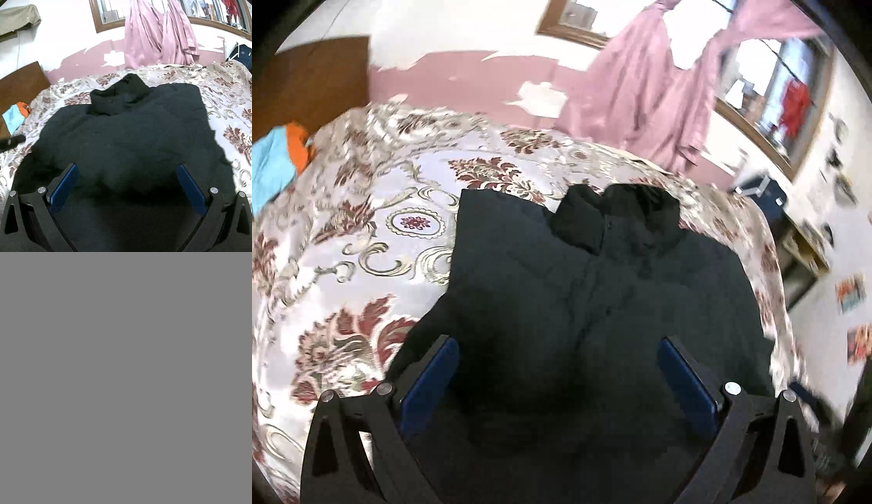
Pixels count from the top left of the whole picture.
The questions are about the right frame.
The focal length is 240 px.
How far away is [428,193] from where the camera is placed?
1.007 feet

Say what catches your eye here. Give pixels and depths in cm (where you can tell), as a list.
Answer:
- black coat (601, 295): 24.7 cm
- wood-framed window (767, 97)
- bed (369, 233): 22.8 cm
- pink curtain (644, 78): 70.6 cm

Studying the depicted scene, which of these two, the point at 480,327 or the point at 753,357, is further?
the point at 753,357

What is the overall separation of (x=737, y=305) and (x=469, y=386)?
367 mm

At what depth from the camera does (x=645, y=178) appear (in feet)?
2.645

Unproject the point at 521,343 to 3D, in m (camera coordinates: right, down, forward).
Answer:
(-0.030, 0.059, 0.186)

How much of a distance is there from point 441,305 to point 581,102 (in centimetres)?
102.1

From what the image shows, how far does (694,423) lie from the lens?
0.210ft

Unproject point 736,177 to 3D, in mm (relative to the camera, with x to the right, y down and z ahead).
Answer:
(1030, -538, 1022)

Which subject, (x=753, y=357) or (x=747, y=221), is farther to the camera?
(x=747, y=221)

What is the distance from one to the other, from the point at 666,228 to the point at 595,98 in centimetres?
79.7

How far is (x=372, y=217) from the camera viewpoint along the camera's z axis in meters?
0.252

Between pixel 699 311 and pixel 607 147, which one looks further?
pixel 607 147

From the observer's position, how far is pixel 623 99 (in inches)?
31.06

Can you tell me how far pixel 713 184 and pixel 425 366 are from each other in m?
1.392

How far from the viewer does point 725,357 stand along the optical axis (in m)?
0.218

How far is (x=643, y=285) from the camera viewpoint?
269mm

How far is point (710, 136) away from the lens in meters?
0.890
